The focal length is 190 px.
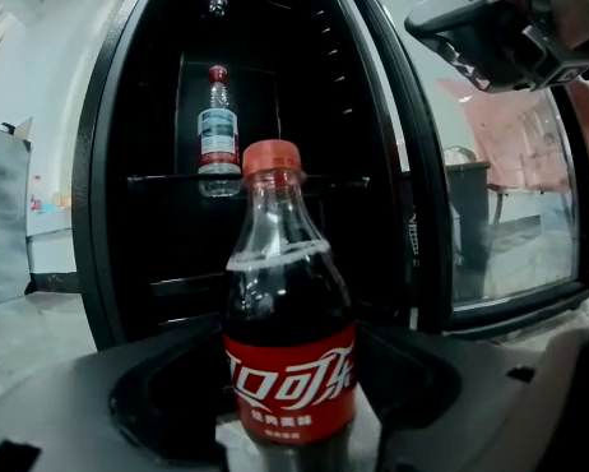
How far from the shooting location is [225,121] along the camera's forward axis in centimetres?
25.1

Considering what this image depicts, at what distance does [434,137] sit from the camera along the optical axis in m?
0.19

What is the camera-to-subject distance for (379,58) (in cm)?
22.3

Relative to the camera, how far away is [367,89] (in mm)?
246

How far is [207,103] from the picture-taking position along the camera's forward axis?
251 millimetres

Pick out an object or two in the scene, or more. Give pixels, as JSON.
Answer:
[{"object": "soda bottle", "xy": [288, 371]}, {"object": "fridge", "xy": [139, 154]}]

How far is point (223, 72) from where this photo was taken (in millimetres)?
263

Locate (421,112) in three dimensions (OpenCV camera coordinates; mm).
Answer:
(164, -156, 194)

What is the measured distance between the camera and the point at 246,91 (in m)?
0.45

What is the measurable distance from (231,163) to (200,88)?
1.170 feet

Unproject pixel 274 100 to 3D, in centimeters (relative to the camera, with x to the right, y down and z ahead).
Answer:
(-5.8, -40.2, 49.2)

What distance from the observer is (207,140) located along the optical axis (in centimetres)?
24.6
